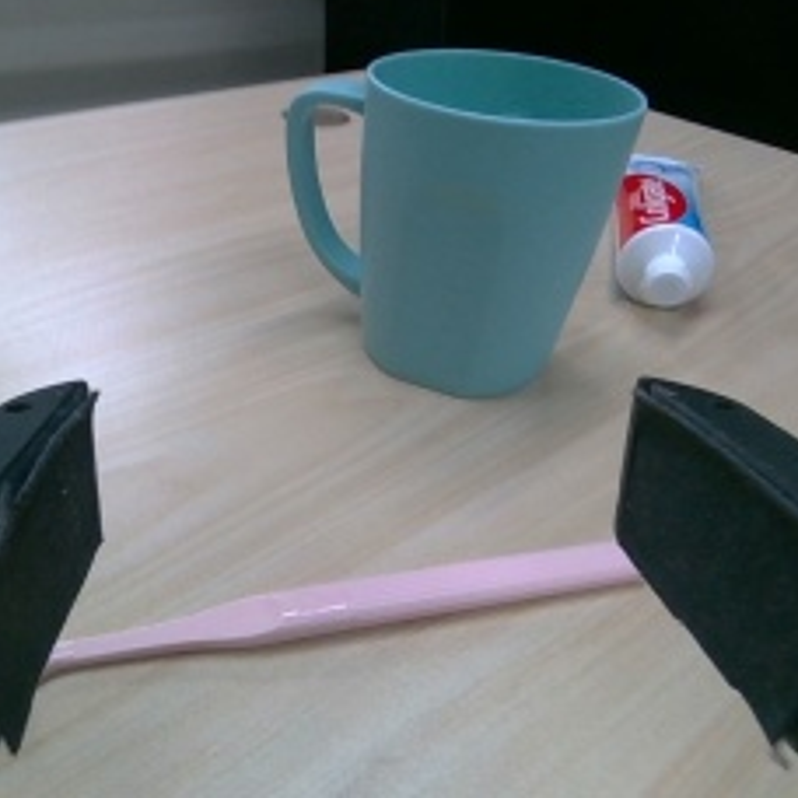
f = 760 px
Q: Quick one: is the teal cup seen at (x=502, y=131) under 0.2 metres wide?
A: yes
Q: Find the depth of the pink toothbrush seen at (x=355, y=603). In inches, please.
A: 7.4 inches
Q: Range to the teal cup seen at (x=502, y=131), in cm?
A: 20.7 centimetres
